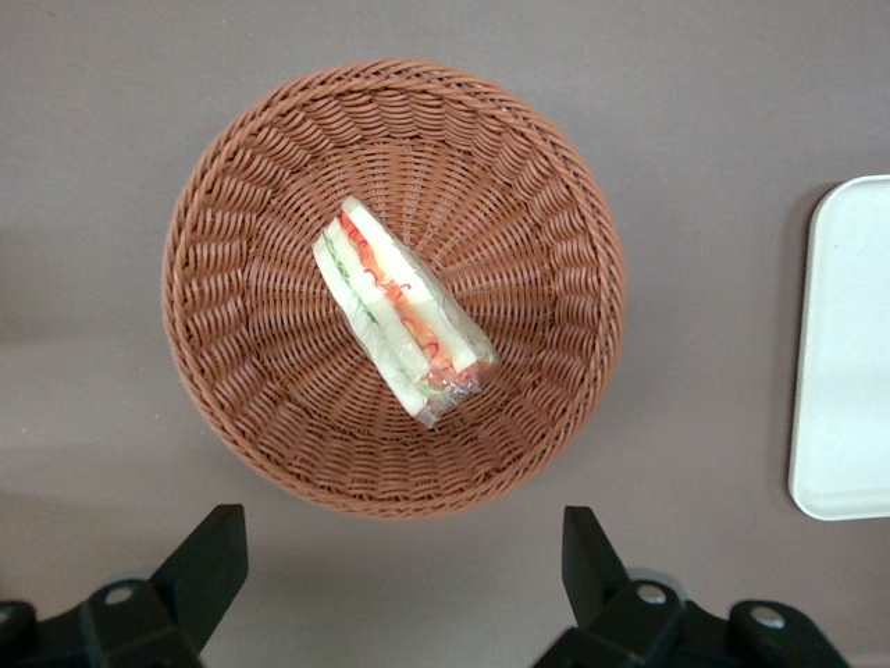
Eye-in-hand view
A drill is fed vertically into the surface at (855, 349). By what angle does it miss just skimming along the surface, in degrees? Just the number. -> 90
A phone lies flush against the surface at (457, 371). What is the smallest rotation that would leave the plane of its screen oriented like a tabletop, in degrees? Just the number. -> 15
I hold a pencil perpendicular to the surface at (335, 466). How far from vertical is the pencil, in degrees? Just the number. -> 58
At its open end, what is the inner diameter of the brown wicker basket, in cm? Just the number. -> 27.1
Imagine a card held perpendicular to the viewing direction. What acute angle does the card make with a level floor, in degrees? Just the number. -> 12
